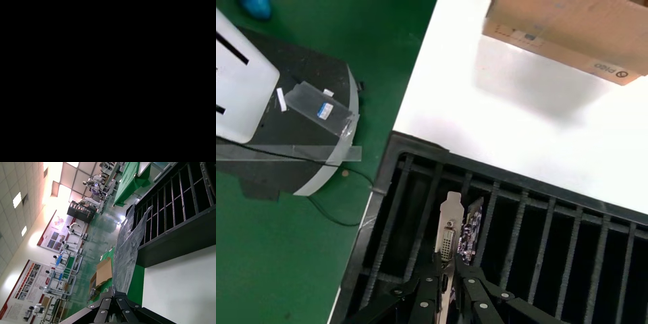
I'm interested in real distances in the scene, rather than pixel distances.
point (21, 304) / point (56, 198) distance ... 643cm
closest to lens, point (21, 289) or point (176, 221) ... point (176, 221)
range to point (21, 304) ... 629cm
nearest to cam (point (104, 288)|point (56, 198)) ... point (104, 288)
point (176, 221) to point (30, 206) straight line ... 762cm
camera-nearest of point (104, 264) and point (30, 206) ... point (104, 264)
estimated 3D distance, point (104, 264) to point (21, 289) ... 699cm
